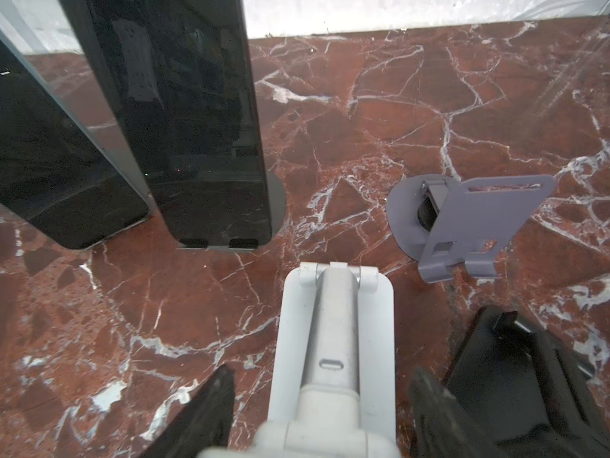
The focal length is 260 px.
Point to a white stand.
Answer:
(334, 302)

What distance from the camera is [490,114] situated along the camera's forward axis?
26.5cm

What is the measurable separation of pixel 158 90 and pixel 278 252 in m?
0.13

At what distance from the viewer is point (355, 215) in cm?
22.7

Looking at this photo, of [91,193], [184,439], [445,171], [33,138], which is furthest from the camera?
[445,171]

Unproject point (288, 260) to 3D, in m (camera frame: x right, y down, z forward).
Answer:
(-0.013, 0.024, 0.215)

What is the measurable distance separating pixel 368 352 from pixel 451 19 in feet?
1.43

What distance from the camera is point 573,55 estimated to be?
29.3cm

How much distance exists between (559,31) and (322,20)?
0.999ft

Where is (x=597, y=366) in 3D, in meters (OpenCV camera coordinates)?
(0.205, 0.090, 0.168)

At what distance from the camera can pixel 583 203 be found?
0.713ft

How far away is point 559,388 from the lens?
12.0cm

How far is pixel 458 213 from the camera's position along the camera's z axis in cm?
14.8

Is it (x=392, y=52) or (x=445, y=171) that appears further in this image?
(x=392, y=52)

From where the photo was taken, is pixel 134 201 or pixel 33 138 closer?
pixel 33 138

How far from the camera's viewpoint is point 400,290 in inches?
7.80

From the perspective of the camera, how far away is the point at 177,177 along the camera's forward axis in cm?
15.4

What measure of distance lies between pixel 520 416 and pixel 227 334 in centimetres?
20.3
